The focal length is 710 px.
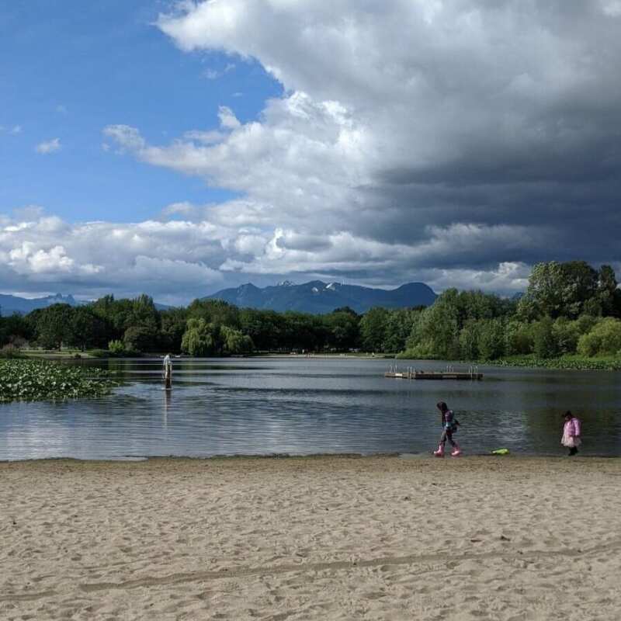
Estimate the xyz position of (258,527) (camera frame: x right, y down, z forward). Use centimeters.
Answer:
(-89, 367, 1193)

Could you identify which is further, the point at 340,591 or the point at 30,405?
the point at 30,405

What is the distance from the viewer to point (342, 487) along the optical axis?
1614cm

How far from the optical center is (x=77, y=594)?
28.1ft

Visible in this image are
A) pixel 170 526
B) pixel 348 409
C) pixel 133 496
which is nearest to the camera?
pixel 170 526

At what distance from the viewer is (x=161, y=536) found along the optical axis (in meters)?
11.2

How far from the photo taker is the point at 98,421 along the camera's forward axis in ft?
117

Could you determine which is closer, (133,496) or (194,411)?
(133,496)

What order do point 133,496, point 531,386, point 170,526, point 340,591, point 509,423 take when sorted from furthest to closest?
point 531,386 > point 509,423 > point 133,496 > point 170,526 > point 340,591

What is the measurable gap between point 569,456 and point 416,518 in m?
15.1

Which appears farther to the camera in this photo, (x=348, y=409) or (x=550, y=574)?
(x=348, y=409)

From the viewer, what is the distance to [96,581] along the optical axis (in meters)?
9.02

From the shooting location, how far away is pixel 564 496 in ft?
49.1

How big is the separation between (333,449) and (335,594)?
746 inches

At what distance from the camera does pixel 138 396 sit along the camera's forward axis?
5316cm

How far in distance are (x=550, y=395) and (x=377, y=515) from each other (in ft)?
158

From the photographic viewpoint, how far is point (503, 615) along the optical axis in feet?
26.0

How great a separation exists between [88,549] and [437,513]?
620cm

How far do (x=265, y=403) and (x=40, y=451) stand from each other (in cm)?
2508

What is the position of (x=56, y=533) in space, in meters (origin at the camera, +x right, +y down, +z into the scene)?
(-4.09, 3.59, 11.35)

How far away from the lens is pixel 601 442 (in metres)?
29.5

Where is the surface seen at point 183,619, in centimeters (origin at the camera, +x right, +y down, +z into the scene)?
(-141, 342, 782)

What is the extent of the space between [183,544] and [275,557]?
1.57 meters
